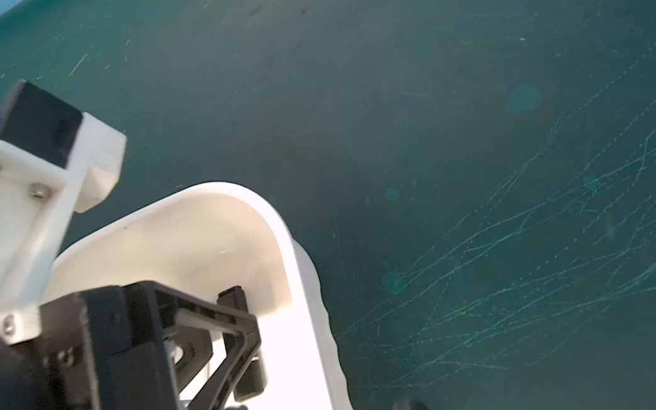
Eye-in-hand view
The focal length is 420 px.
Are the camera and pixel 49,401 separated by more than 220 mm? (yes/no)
No.

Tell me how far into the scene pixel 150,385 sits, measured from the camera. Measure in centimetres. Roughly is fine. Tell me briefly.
In this image, the depth of pixel 150,385 is roughly 14 cm.

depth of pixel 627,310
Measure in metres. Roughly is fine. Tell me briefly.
The estimated depth of pixel 627,310 from the camera is 0.20 m.

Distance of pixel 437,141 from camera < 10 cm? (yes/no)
No.

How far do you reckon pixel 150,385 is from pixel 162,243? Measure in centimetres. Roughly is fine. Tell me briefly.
As the crow flies, pixel 150,385 to pixel 162,243 is 11 cm.

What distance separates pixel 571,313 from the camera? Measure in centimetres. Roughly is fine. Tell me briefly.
From where the picture was taken, pixel 571,313 is about 20 cm away.

